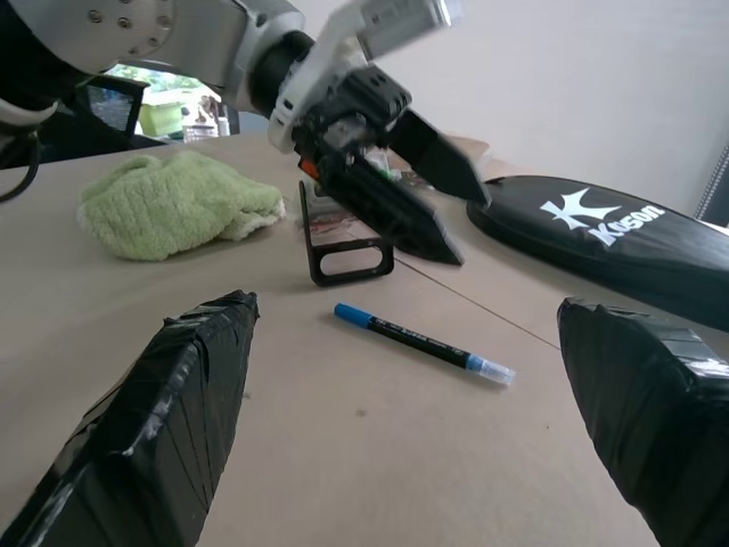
**checking depth order, the blue-ended pen or the green cloth nearer the camera? Tell me briefly.**
The blue-ended pen, by the look of it.

**Along whichever side is longest, how long is the green cloth? Round it. Tell me briefly.**
I'd say 6in.

**how far away is the pen holder from the camera in this shot
Round it. Tell me briefly.**
It's roughly 15in from the lens.

